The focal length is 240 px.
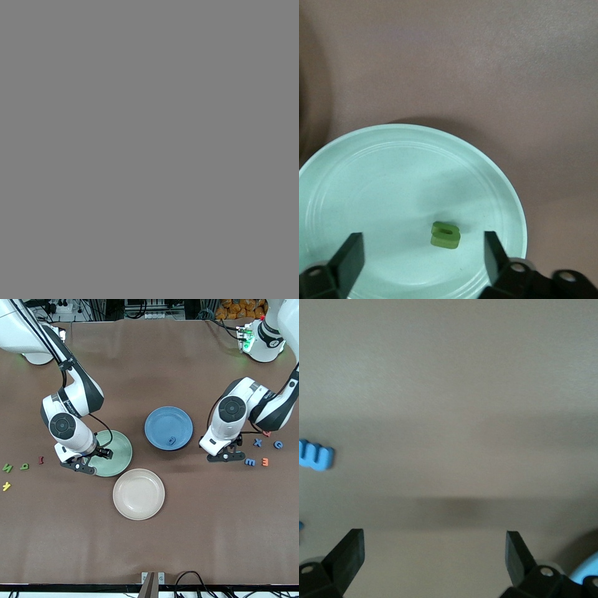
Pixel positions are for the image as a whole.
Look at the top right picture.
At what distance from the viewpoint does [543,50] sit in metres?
0.187

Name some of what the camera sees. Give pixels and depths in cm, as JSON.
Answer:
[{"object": "mint green plate", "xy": [352, 187], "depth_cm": 20.4}]

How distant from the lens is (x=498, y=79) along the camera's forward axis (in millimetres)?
192

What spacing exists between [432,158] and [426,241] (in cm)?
7.8

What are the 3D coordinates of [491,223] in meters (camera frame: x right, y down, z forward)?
(0.037, 0.064, 0.209)

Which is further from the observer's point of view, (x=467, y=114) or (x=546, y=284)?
(x=467, y=114)

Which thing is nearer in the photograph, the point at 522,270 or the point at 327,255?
the point at 522,270

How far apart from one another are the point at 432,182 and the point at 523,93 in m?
0.104

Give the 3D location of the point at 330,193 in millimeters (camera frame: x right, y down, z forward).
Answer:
(-101, 38, 202)

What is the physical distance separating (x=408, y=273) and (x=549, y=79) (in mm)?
211

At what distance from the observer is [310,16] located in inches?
7.06

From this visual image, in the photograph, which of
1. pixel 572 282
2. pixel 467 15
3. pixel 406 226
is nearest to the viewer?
pixel 572 282

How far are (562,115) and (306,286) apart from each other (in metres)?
0.201

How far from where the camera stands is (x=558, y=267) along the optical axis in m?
0.231

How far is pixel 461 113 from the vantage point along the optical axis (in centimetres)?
19.7

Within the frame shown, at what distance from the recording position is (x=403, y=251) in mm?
220

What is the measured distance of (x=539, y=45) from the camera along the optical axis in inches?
7.33

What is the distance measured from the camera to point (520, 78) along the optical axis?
19.1 cm
